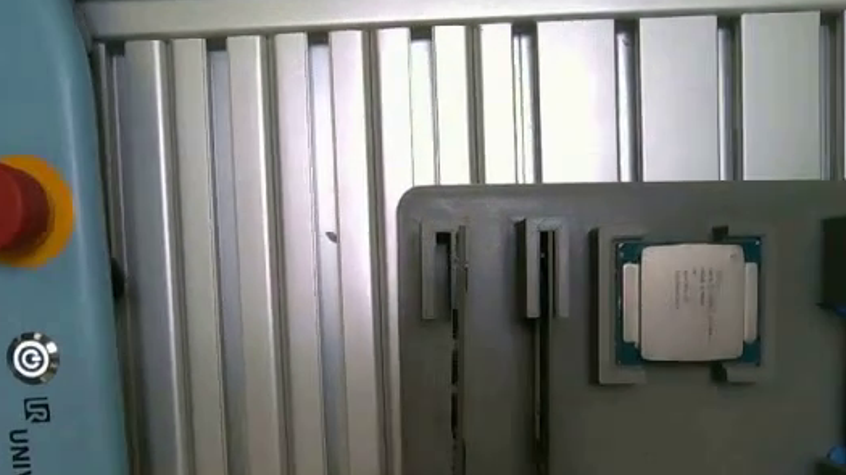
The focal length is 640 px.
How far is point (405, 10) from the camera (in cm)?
24.5
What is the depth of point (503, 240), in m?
0.243
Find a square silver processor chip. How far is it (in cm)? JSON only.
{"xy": [692, 284], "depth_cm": 22.9}
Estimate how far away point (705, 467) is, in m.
0.246
